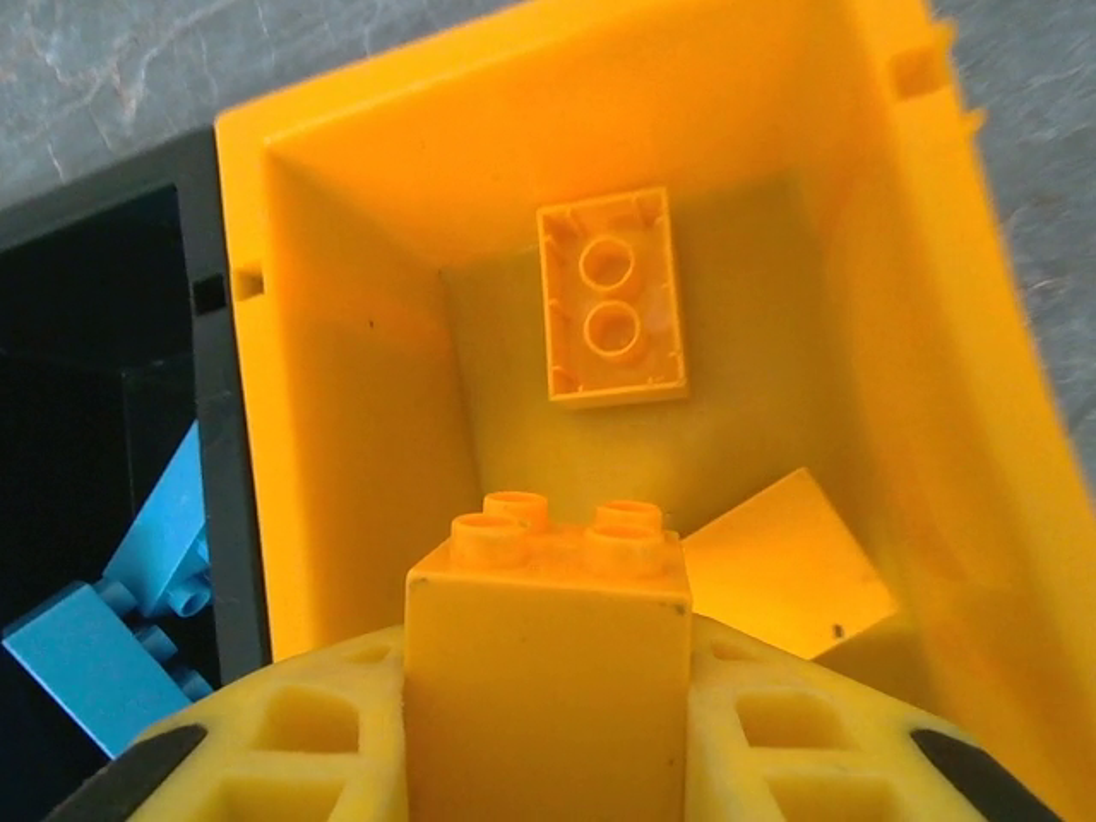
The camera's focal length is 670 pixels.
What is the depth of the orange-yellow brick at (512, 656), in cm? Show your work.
Physical span: about 3.0 cm
Edge pixels: (406, 656), (690, 656)
Span in pixels = 690 - 406 = 284 px
Distance = focal length * physical span / span in pixels = 670 * 3.0 / 284 = 7.1 cm
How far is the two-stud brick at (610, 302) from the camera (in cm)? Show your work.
Physical span: about 4.8 cm
Edge pixels: (602, 196), (618, 397)
Span in pixels = sqrt((618 - 602)^2 + (397 - 196)^2) = 202 px
Distance = focal length * physical span / span in pixels = 670 * 4.8 / 202 = 15.9 cm
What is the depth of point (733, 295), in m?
0.167
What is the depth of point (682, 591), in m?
0.070
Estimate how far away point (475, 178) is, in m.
0.146
